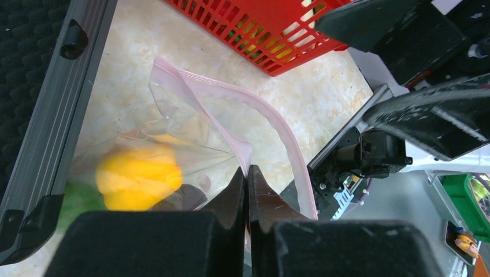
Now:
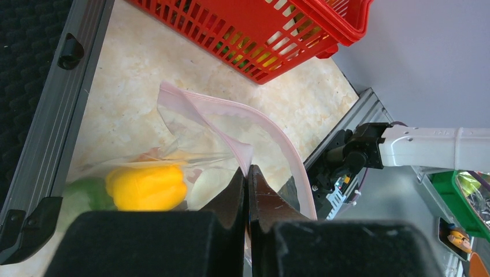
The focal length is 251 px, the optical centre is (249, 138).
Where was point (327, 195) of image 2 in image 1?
[335, 194]
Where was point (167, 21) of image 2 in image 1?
[178, 6]
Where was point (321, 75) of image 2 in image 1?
[336, 68]
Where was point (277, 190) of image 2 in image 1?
[283, 188]
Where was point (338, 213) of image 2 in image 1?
[345, 212]
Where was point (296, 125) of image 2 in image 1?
[307, 120]
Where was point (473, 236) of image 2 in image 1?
[480, 241]
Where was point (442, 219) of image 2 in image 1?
[450, 222]
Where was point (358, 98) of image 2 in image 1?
[372, 94]
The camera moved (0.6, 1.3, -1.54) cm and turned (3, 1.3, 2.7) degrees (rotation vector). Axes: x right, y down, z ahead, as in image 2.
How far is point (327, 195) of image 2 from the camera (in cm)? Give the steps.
Same point in image 1: (335, 194)
Lens distortion: small
With the camera's turn undone = (335, 194) rotated by (-3, -1.3, -2.7) degrees = (333, 203)
Shift in y = 203 - 195 = 8 px, too small to triangulate
Depth by eye ≈ 54.8 cm
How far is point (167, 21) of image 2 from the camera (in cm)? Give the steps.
Same point in image 1: (178, 6)
Lens distortion: small
With the camera's turn undone = (178, 6) rotated by (-3, -1.3, -2.7) degrees = (168, 25)
Shift in y = 25 - 21 = 4 px, too small to triangulate
Depth by eye ≈ 44.7 cm
